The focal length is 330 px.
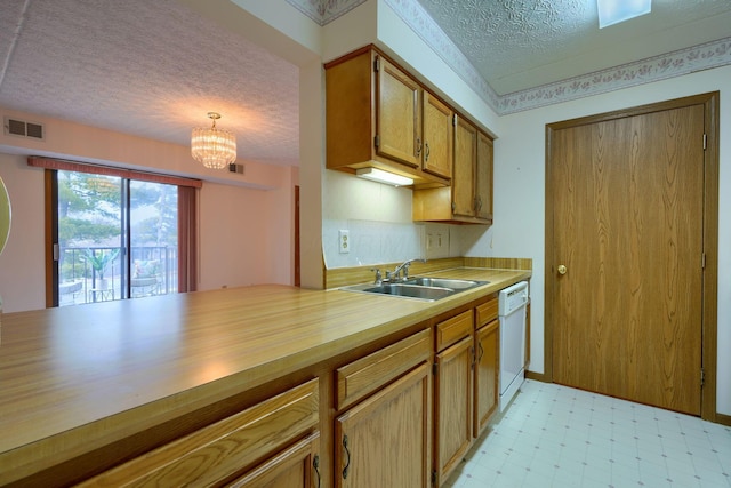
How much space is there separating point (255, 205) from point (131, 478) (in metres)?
5.40

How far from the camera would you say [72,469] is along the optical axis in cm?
47

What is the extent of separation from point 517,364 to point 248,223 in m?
4.55

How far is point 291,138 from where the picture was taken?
3904mm

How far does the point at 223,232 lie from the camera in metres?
5.16

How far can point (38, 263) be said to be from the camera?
343cm

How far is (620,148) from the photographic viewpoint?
2295mm

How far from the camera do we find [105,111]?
2.97 meters

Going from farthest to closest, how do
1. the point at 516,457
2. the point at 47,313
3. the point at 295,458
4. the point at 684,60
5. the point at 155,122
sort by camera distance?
the point at 155,122
the point at 684,60
the point at 516,457
the point at 47,313
the point at 295,458

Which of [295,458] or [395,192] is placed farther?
[395,192]

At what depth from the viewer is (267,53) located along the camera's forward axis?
209 cm

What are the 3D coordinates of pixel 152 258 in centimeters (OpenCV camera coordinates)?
(-290, 20, 451)

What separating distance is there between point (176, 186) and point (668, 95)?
5218mm

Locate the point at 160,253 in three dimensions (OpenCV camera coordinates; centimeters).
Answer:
(-284, 13, 458)

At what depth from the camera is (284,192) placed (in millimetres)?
5469

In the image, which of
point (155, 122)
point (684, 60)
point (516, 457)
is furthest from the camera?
point (155, 122)

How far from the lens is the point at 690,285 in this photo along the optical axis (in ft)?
6.84

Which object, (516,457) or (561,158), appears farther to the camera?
(561,158)

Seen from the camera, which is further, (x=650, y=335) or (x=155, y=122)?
(x=155, y=122)

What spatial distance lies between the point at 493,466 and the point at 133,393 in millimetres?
1718

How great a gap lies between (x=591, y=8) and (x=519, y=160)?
1121 millimetres

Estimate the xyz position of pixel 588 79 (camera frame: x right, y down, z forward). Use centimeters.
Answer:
(161, -118, 238)

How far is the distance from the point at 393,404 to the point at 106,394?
80 cm
